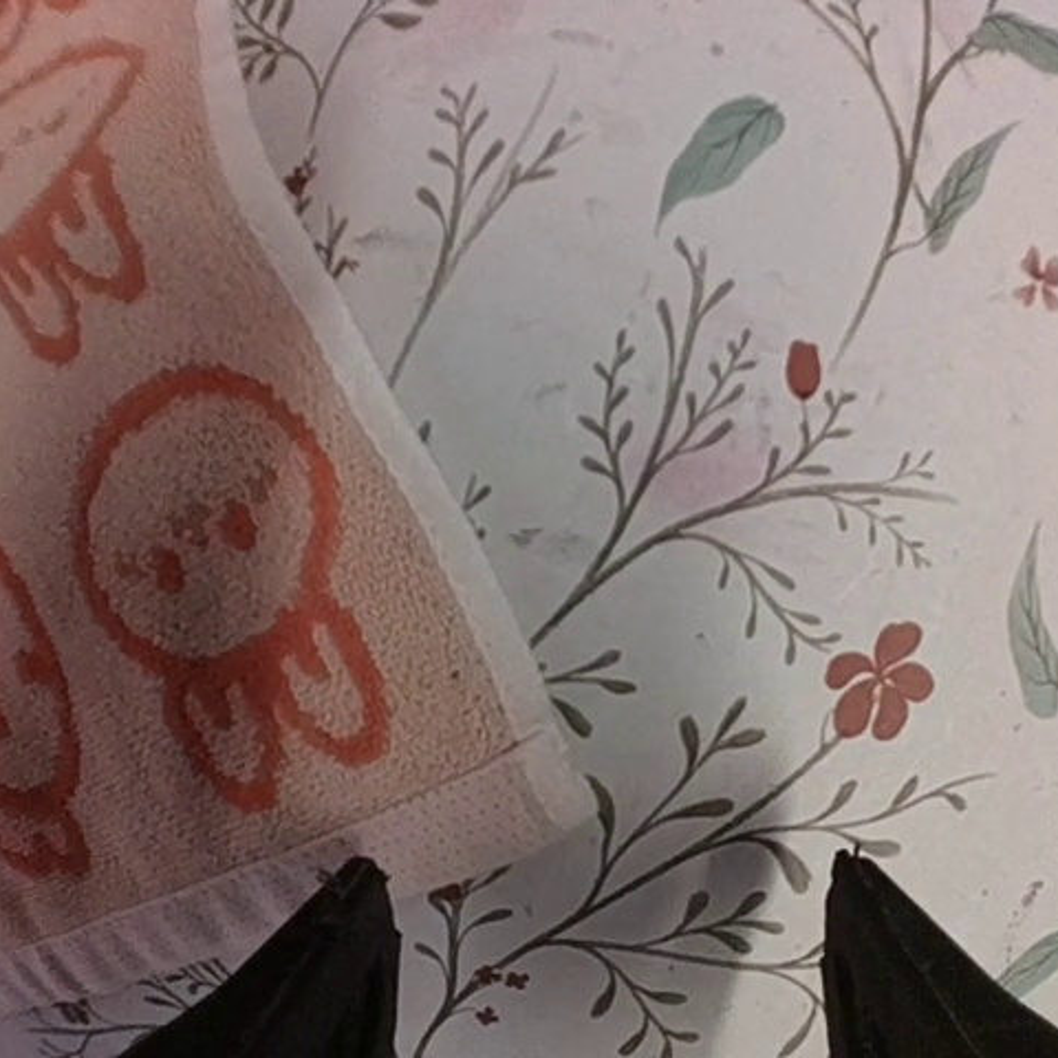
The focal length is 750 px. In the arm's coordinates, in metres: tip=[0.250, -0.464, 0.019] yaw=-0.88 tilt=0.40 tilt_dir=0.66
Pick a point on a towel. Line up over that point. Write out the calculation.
Towel: pixel (221, 660)
Going straight down, the gripper lands at: (609, 850)
Error right in the picture ≈ -0.060 m
Error up in the picture ≈ 0.030 m
Picture right, in the arm's axes = (cos(yaw), sin(yaw)) = (cos(-0.88), sin(-0.88)) = (0.637, -0.771)
Picture up, in the arm's axes = (-sin(yaw), cos(yaw)) = (0.771, 0.637)
Move = error right · picture right + error up · picture up = -0.060 · (0.637, -0.771) + 0.030 · (0.771, 0.637) = (-0.015, 0.065) m
New position = tip + move = (0.250, -0.464) + (-0.015, 0.065) = (0.235, -0.399) m
Distance to move = √((-0.015)² + 0.065²) = 0.067 m
Lined up before moving (within 0.02 m)? 0.067 ≥ 0.02, so no
